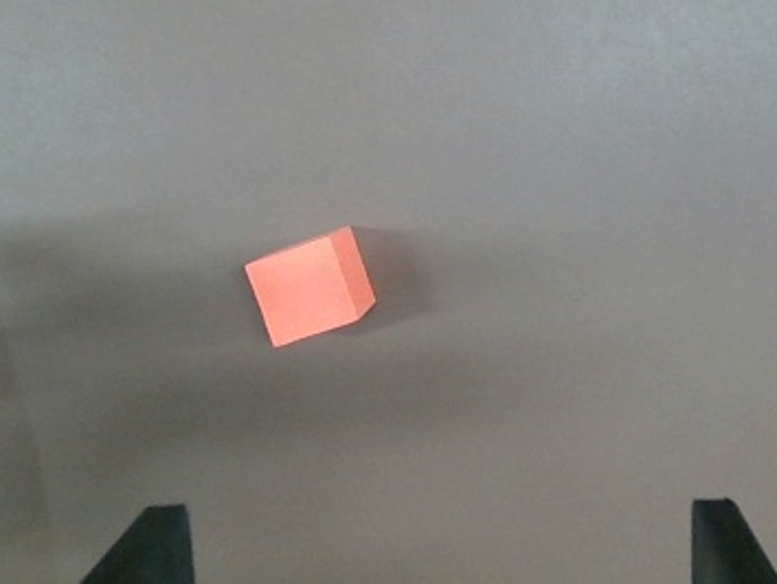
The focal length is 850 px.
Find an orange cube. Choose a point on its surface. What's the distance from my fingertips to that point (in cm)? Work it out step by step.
Where the fingertips would meet: pixel (445, 512), depth ≈ 16.4 cm
Orange cube: pixel (312, 288), depth ≈ 56.1 cm
Forward = object depth − fingertip depth = 56.1 − 16.4 = 39.7 cm
Right of the fingertips ≈ -11.4 cm
Down from the fingertips ≈ -0.3 cm
Straight-line distance = √(forward² + right² + down²) = √(39.7² + (-11.4)² + (-0.3)²) = 41.3 cm
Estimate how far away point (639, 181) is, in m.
0.599
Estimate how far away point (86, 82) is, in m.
0.617
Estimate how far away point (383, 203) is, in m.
0.612
